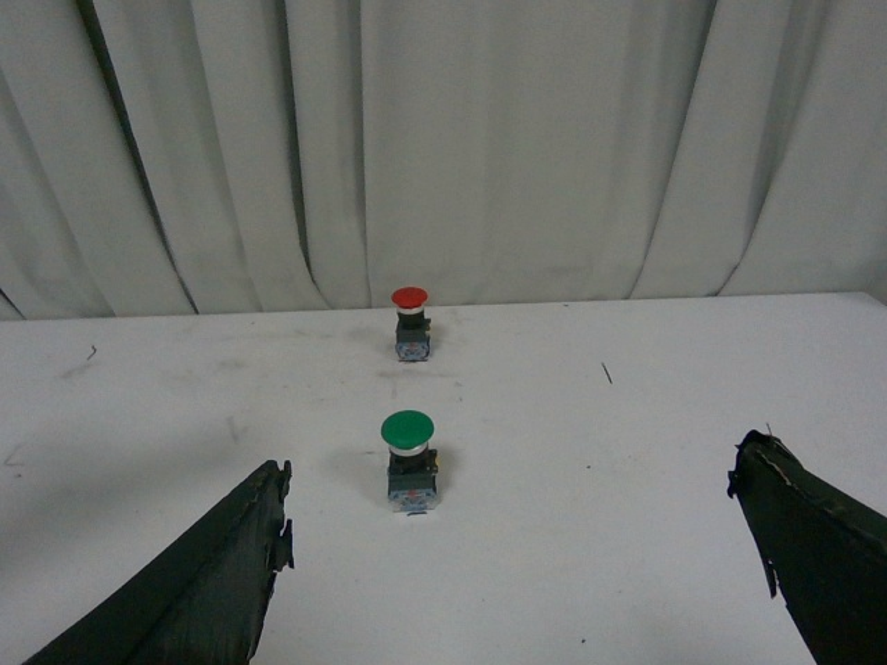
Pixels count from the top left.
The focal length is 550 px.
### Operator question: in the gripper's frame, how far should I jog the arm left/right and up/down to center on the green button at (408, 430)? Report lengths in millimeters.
left by 35 millimeters, then down by 184 millimeters

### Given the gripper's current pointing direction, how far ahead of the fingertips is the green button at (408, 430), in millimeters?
233 millimeters

